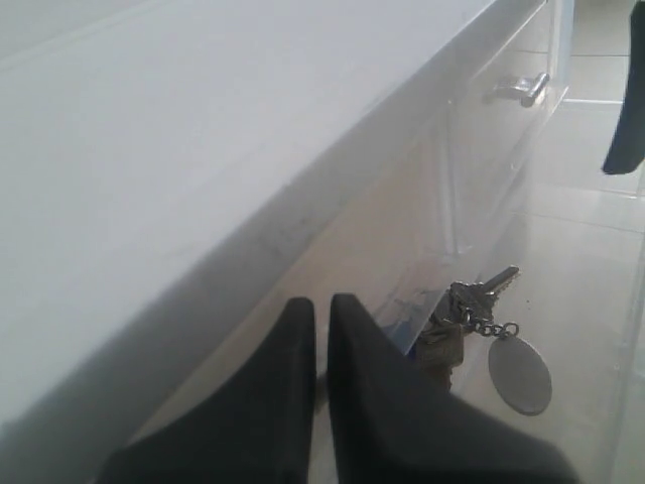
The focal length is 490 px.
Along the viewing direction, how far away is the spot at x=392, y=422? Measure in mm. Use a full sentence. By my estimate, the spot at x=392, y=422 is 64 mm from the camera.
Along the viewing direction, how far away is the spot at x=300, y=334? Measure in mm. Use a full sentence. By my estimate, the spot at x=300, y=334 is 95 mm from the camera.
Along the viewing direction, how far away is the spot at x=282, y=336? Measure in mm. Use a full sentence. By my estimate, the spot at x=282, y=336 is 94 mm from the camera.
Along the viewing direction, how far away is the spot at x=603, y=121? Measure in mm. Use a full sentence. By my estimate, the spot at x=603, y=121 is 535 mm from the camera.
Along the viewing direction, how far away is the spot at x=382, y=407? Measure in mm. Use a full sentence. By my estimate, the spot at x=382, y=407 is 68 mm from the camera.
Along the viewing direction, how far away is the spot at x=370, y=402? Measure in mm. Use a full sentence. By my estimate, the spot at x=370, y=402 is 70 mm from the camera.
